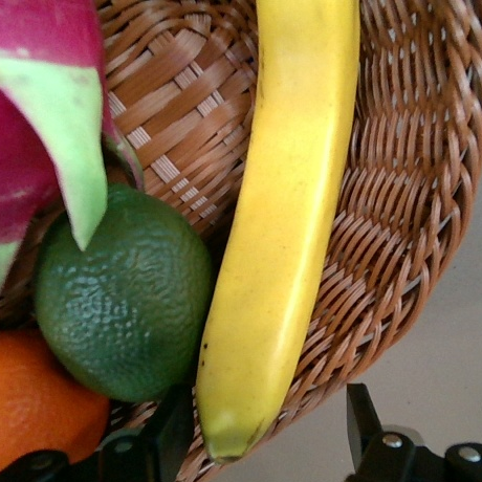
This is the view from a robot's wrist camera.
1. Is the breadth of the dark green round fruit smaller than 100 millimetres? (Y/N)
Y
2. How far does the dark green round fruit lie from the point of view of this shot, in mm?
About 127 millimetres
